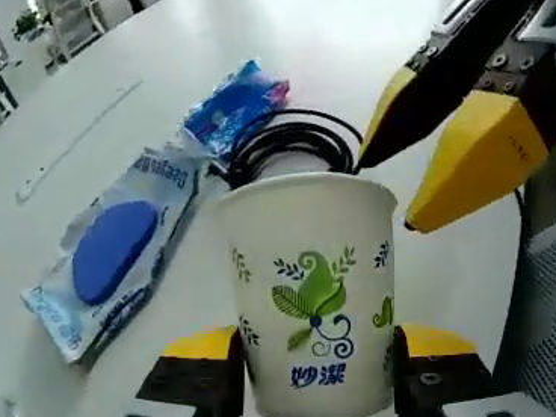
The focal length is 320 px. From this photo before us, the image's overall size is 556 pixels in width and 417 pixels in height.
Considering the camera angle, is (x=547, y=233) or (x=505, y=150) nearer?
(x=505, y=150)

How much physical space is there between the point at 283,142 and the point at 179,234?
125mm

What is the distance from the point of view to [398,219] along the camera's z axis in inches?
8.82

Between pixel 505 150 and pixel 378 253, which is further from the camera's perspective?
pixel 378 253

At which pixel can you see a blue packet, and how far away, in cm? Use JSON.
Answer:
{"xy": [234, 105], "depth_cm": 34.2}

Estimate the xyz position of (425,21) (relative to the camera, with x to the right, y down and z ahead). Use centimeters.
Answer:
(23.7, -31.1, 42.3)

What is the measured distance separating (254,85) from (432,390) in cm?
35.0

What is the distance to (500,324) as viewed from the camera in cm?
15.8

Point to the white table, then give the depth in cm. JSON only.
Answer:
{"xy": [325, 11], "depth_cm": 51.1}

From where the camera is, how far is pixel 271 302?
94 millimetres

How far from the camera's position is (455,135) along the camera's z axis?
0.251 ft

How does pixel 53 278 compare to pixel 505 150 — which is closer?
pixel 505 150

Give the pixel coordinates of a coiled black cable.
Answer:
[295, 139]

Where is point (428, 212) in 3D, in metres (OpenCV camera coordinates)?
(0.041, 0.001, 0.081)

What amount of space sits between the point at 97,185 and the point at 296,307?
335mm

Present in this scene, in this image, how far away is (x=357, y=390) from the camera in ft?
0.276

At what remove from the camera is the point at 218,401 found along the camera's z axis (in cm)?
7.2

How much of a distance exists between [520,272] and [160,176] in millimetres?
319

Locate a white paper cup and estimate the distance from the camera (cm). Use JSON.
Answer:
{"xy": [310, 290], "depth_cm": 9.1}

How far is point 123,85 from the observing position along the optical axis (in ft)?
1.640

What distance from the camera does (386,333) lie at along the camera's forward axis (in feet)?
0.309
